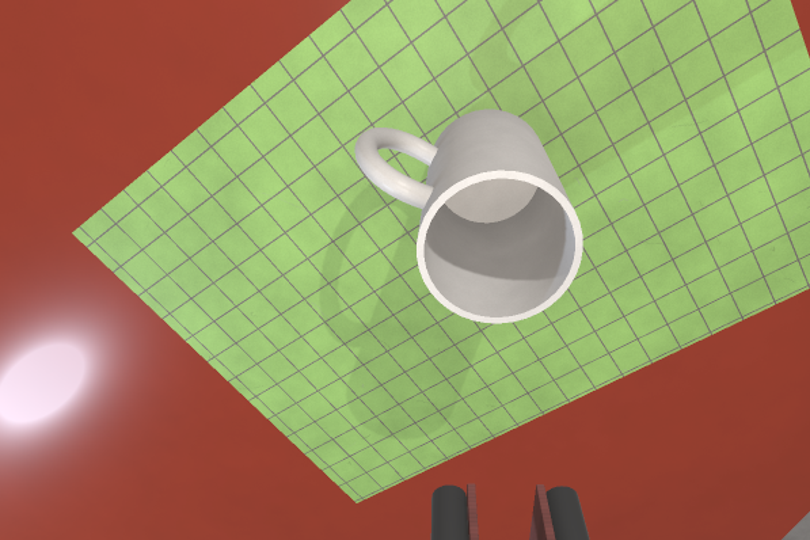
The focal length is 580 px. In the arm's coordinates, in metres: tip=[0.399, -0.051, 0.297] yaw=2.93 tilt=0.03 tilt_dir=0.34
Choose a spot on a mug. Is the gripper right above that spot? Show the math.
Mug: at (486, 224)
Where the gripper would land: (476, 192)
Gap right in the picture ≈ 0.007 m
Gap up in the picture ≈ -0.018 m
Picture right, in the arm's axes = (cos(yaw), sin(yaw)) = (cos(2.93), sin(2.93)) = (-0.978, 0.210)
Picture up, in the arm's axes = (-sin(yaw), cos(yaw)) = (-0.210, -0.978)
Move = gap right × picture right + gap up × picture up = 0.007 × (-0.978, 0.210) + (-0.018) × (-0.210, -0.978) = (-0.003, 0.019) m
New position = tip + move = (0.399, -0.051) + (-0.003, 0.019) = (0.396, -0.032) m
Distance to move = √((-0.003)² + 0.019²) = 0.019 m
Lined up (within 0.02 m)? 0.019 < 0.02, so yes
